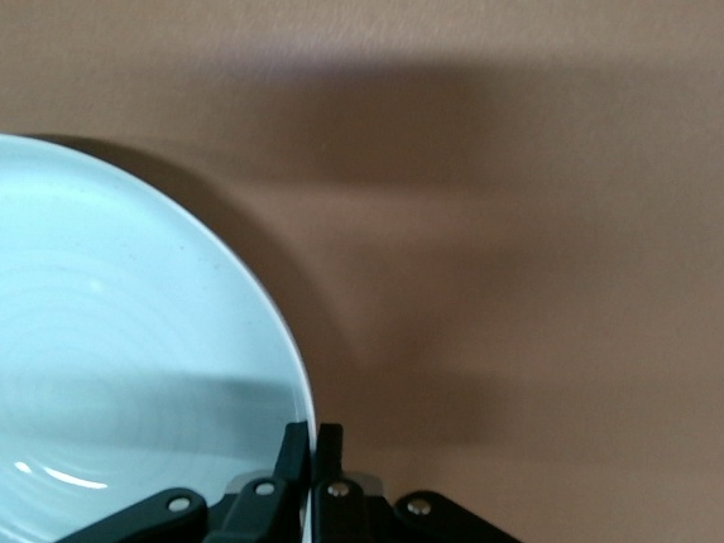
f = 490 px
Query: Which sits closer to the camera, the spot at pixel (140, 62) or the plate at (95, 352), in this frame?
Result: the spot at pixel (140, 62)
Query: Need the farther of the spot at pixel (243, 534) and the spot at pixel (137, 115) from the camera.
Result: the spot at pixel (137, 115)
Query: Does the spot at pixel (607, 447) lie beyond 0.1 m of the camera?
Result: yes
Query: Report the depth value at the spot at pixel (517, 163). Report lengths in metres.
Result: approximately 0.14 m
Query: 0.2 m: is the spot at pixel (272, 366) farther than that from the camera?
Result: no
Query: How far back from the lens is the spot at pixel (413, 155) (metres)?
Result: approximately 0.14 m
